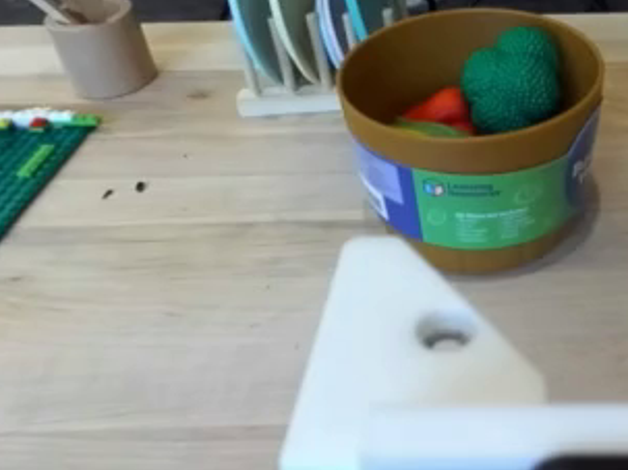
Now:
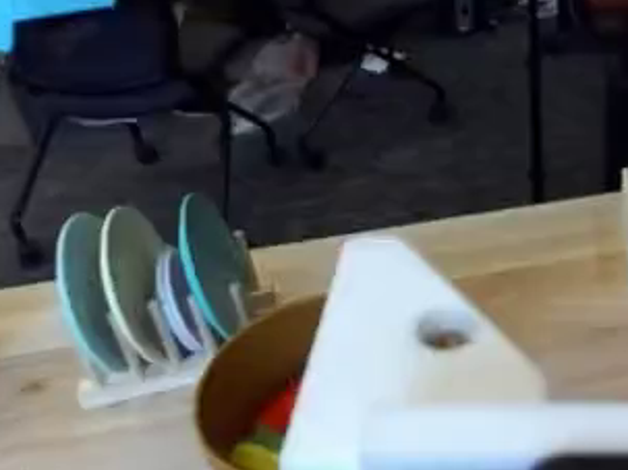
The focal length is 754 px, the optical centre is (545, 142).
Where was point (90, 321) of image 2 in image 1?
[252, 22]
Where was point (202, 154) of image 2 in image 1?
hidden
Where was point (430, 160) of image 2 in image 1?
hidden
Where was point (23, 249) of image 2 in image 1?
hidden
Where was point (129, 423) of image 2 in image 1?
[280, 132]
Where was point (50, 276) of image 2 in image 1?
hidden
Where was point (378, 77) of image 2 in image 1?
out of view
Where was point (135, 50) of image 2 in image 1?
out of view
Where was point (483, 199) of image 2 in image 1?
out of view
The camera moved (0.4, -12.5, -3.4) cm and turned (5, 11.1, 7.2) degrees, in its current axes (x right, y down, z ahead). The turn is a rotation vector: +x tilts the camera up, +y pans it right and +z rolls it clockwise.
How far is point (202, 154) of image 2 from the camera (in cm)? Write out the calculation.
Match in image 1: hidden, so can't triangulate
Estimated depth ≈ 258.6 cm
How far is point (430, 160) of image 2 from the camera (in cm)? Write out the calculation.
Match in image 1: hidden, so can't triangulate
Estimated depth ≈ 250.3 cm
